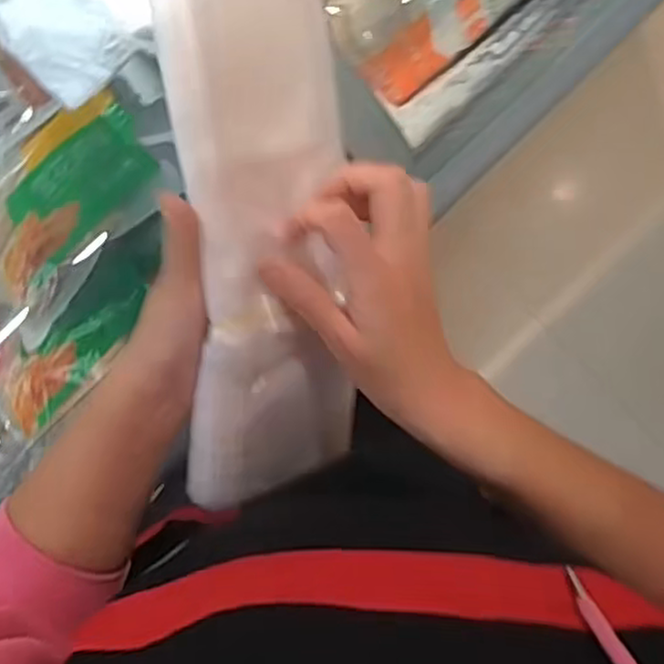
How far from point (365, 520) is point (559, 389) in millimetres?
1538

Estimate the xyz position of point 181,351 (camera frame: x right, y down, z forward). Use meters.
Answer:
(-0.078, 0.009, 0.372)

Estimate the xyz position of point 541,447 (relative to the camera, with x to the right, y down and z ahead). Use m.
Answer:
(0.114, 0.061, 0.431)

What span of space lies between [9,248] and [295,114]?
55.8cm

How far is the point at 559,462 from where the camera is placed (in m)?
0.431

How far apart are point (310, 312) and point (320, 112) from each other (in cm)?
11.7

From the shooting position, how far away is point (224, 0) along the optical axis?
1.108 ft

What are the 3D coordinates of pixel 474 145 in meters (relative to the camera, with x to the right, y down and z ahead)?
(0.145, -0.193, 0.742)

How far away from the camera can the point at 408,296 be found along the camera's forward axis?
0.398 metres

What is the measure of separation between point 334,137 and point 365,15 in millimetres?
495

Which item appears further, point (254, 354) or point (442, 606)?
point (254, 354)

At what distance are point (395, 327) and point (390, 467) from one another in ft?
0.411

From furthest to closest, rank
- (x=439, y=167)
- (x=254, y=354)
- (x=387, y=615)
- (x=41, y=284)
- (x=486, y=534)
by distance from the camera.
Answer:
(x=41, y=284), (x=439, y=167), (x=486, y=534), (x=254, y=354), (x=387, y=615)

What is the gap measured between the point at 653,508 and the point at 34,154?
2.387 feet

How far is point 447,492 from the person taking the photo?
0.487 metres

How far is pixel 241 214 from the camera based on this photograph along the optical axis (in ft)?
1.188

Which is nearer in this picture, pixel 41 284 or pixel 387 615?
pixel 387 615

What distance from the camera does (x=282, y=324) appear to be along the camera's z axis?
0.395m

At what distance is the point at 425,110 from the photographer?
2.652ft

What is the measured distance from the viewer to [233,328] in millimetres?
367

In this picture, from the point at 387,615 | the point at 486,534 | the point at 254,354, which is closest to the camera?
the point at 387,615

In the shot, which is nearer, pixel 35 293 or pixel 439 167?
pixel 439 167

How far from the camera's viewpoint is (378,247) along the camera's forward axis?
1.270 feet
